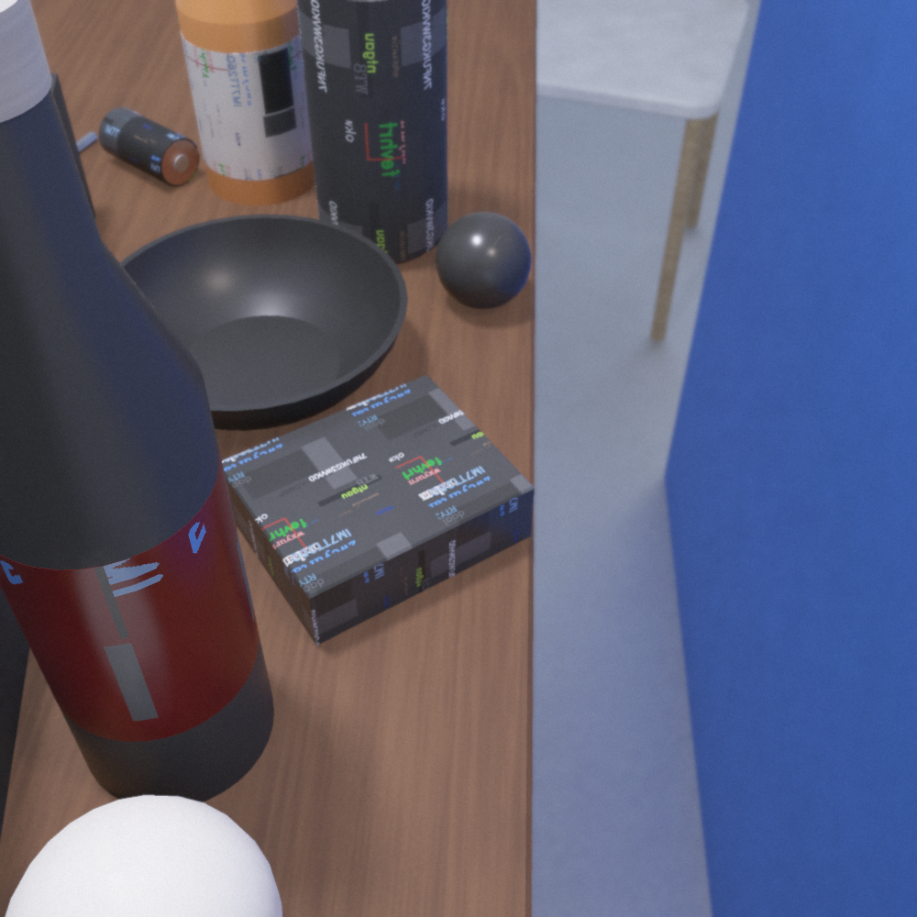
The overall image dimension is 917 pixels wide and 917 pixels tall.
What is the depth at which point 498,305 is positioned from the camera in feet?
1.591

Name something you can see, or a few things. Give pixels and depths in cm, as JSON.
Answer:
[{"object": "box", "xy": [376, 505], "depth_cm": 37.5}, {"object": "ball", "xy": [483, 259], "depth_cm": 46.5}]

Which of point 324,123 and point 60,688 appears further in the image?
point 324,123

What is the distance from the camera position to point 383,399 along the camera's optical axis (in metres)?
0.412

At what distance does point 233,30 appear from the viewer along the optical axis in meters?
0.489

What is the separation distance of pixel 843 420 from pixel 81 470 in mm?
721

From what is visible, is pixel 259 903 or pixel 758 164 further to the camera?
pixel 758 164

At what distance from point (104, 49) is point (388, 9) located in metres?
0.325

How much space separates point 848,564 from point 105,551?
684 millimetres

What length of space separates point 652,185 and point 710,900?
5.010ft

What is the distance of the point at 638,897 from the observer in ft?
4.106

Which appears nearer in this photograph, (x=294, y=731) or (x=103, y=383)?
(x=103, y=383)

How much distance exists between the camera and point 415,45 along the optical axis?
0.442m

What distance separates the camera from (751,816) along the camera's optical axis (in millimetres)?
1074

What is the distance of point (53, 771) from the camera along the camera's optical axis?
0.335 meters

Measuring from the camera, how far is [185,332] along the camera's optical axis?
1.549 ft

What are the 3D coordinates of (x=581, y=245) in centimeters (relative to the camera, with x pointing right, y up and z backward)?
(24.5, 42.3, -215.8)

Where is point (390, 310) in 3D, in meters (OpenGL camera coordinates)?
(-0.028, 0.062, -0.452)
